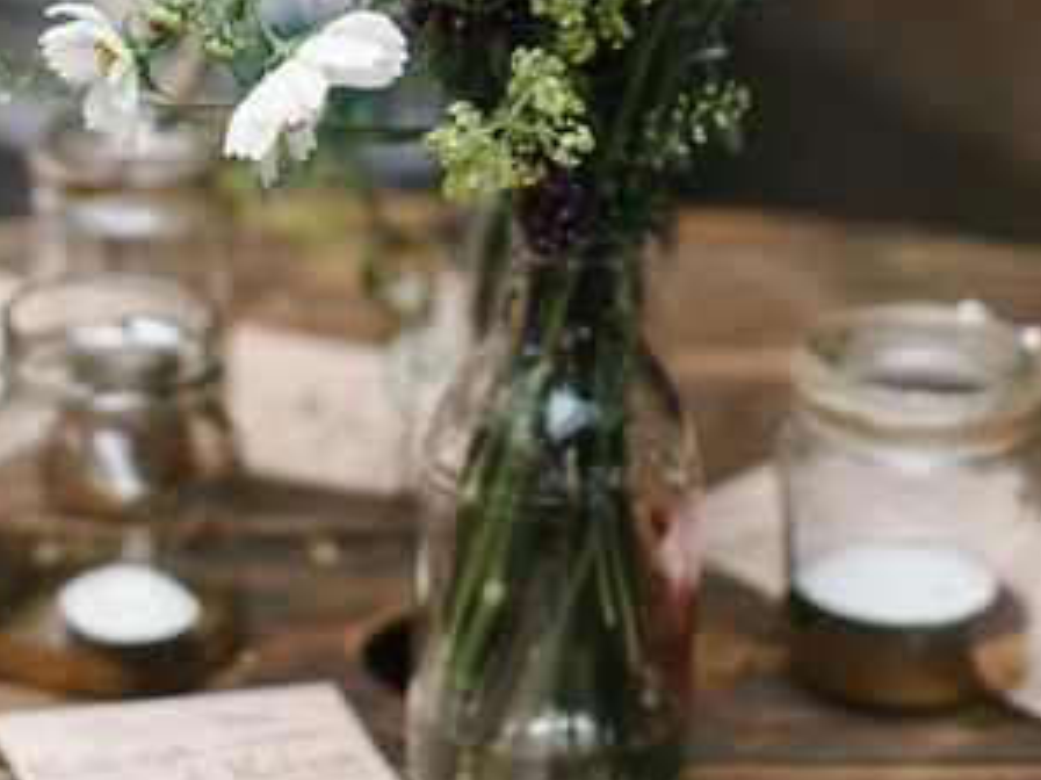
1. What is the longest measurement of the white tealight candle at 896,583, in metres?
0.05
